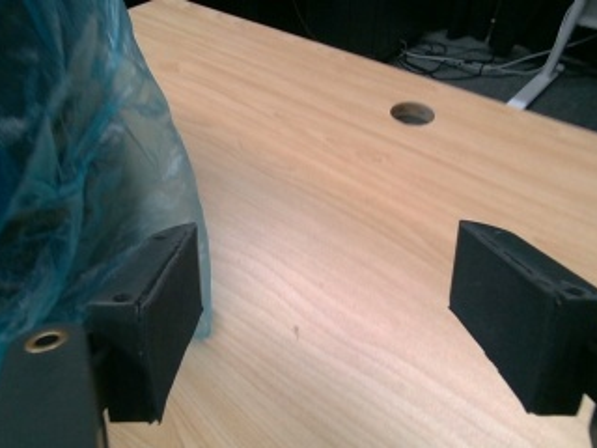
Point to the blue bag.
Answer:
(13,187)

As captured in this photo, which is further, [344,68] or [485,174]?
[344,68]

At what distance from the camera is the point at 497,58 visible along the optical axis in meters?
1.961

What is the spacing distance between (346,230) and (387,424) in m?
0.155

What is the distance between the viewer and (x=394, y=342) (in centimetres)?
27.4

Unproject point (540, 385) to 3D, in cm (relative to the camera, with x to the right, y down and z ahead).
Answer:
(4.2, 2.8, 7.1)

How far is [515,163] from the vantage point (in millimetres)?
402

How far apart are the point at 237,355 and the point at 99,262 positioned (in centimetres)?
10.6

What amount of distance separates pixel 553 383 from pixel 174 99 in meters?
0.497

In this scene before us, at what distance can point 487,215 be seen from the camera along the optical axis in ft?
1.162

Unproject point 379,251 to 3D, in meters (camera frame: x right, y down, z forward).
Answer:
(0.066, 0.022, 0.329)

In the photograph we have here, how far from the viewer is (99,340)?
0.217 feet

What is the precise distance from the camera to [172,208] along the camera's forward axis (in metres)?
0.251

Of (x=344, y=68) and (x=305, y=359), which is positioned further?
(x=344, y=68)

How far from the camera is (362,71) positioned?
0.535m

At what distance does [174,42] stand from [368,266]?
0.482m

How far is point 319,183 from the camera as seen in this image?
15.16 inches

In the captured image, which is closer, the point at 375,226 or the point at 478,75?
the point at 375,226
